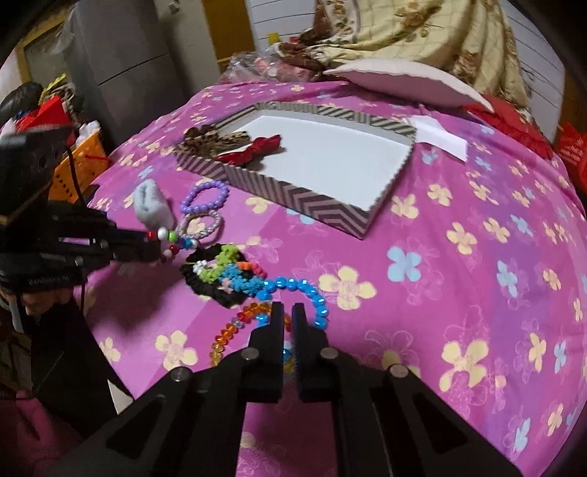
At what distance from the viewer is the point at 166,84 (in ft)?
3.308

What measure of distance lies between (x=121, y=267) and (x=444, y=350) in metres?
0.344

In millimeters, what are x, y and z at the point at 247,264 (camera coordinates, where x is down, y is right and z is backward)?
(11, -29, -181)

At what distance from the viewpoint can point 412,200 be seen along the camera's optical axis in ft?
0.703

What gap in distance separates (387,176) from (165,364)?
313 millimetres

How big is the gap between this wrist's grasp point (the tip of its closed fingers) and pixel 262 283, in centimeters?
5.6

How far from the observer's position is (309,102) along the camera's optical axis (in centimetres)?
46.8

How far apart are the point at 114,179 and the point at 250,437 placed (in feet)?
1.784

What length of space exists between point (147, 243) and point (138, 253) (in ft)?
0.036

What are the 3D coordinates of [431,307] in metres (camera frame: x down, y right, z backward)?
(0.046, 0.120, -0.148)

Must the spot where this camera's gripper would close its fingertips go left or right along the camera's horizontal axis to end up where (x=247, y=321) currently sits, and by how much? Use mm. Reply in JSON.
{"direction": "left", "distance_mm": 29}

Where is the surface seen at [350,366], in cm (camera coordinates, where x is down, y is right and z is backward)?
(4.2, 2.4, -7.1)

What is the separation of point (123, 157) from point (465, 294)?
0.775m

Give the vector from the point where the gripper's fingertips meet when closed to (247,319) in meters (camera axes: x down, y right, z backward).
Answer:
(0.016, -0.029, -0.038)

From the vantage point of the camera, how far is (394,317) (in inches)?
5.99

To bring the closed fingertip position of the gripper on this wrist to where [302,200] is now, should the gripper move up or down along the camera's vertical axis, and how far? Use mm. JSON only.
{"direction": "up", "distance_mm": 84}

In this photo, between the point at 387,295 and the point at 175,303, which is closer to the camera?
the point at 387,295

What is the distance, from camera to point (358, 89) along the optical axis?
0.495 metres

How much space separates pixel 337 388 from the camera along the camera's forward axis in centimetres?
6.5

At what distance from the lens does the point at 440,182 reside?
226 millimetres

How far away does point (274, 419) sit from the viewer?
12.2cm

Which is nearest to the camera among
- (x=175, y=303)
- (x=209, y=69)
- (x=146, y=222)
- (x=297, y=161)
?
(x=175, y=303)

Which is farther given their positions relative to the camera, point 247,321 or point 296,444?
point 247,321

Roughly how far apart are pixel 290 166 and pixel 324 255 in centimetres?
14.9

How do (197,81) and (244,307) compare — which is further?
(197,81)

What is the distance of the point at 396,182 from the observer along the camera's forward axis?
0.772ft

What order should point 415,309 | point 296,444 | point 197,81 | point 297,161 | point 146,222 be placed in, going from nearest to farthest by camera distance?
point 296,444 < point 415,309 < point 146,222 < point 297,161 < point 197,81
